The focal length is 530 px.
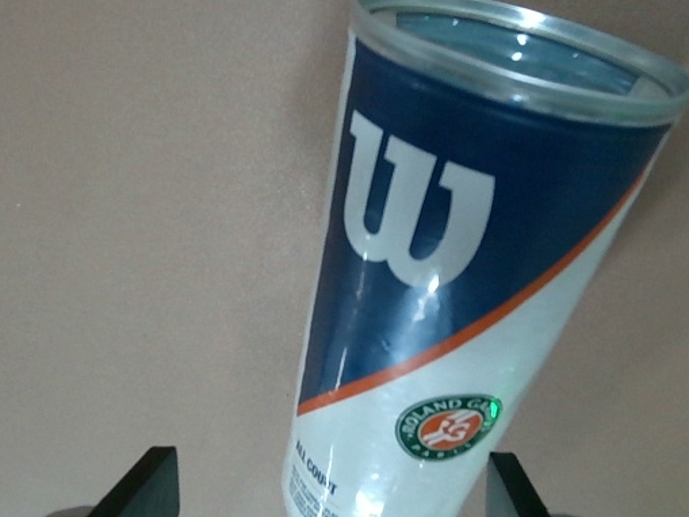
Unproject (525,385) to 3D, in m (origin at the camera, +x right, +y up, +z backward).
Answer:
(0.048, -0.034, -0.136)

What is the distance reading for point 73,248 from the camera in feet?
0.760

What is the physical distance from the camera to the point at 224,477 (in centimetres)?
30.6

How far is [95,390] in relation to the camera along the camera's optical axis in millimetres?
286

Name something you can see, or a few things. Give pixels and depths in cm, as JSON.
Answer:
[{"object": "can", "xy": [470, 293], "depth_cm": 11.0}]

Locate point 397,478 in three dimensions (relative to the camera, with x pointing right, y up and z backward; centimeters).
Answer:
(1.6, -6.5, -15.2)

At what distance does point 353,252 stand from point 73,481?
0.329 m

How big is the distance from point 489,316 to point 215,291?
0.143 meters

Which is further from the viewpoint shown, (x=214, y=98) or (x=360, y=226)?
(x=214, y=98)

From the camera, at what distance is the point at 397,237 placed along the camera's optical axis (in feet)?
0.363

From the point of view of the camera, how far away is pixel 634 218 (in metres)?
0.167

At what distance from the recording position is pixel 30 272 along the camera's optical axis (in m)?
0.247

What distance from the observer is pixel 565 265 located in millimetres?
107

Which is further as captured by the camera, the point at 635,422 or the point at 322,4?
the point at 635,422

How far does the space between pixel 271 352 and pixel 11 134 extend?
0.134m

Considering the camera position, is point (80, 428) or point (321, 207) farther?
point (80, 428)

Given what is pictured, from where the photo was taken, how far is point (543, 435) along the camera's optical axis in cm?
22.9

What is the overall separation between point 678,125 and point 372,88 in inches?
4.06
